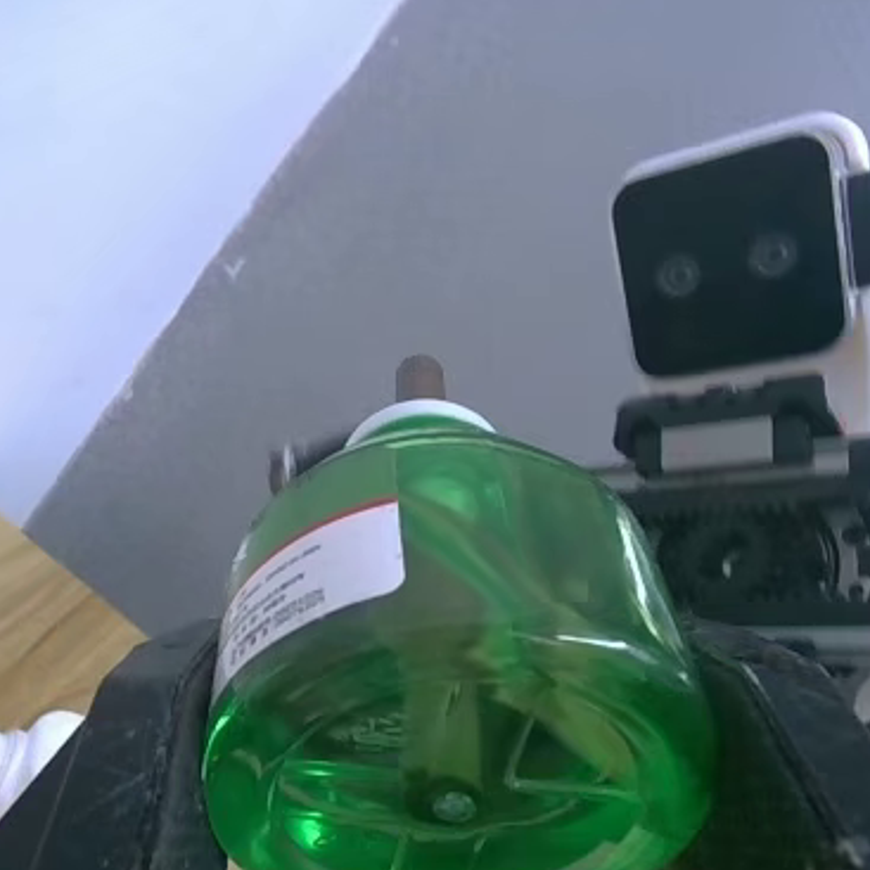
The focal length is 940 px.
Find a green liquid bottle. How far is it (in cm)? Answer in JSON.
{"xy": [463, 728], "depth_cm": 7.7}
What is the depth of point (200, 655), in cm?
8.7
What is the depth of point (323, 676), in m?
0.074
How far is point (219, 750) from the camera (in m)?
0.078
